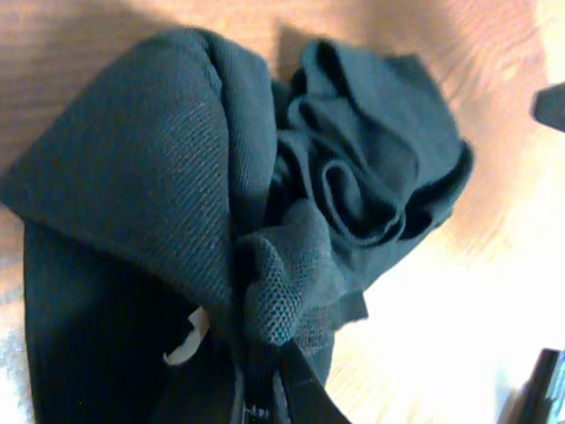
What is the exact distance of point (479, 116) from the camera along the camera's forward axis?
512mm

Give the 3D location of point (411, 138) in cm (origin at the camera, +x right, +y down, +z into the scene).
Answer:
(9.2, -5.3, 28.1)

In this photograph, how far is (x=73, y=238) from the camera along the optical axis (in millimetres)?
156

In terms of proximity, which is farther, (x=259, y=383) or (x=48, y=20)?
(x=48, y=20)

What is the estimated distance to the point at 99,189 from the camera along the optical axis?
140 millimetres

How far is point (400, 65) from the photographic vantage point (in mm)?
329

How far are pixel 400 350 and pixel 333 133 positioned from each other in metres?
0.20

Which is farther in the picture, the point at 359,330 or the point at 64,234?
the point at 359,330

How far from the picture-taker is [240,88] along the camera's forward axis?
7.61 inches

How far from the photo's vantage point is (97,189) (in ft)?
0.46

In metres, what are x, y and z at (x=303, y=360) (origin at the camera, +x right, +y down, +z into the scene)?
(0.004, 0.029, 0.076)

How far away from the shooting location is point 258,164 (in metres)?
0.19

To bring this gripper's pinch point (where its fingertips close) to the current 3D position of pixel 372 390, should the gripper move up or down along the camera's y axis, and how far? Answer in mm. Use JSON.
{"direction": "down", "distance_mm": 104}

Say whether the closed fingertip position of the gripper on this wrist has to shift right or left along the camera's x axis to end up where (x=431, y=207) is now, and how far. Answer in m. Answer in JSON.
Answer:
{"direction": "right", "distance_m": 0.119}

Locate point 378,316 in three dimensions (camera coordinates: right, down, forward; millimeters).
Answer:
(77, 84, 313)

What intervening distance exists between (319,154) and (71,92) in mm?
142

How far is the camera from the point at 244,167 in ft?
0.59

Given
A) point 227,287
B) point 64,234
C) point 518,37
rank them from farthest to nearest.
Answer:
point 518,37 > point 64,234 > point 227,287

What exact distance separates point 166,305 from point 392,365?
0.725 ft

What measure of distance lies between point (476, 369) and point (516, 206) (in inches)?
10.45

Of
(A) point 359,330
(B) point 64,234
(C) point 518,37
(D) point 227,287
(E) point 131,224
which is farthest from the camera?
(C) point 518,37

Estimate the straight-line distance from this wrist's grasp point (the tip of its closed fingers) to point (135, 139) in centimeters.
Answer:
9.2

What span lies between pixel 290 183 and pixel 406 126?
0.12 m

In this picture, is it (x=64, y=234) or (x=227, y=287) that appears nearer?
(x=227, y=287)

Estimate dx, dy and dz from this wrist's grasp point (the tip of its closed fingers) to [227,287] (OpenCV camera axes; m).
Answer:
(-0.008, -0.012, 0.012)

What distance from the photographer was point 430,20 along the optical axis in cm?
43.9

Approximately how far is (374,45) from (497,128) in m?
0.30
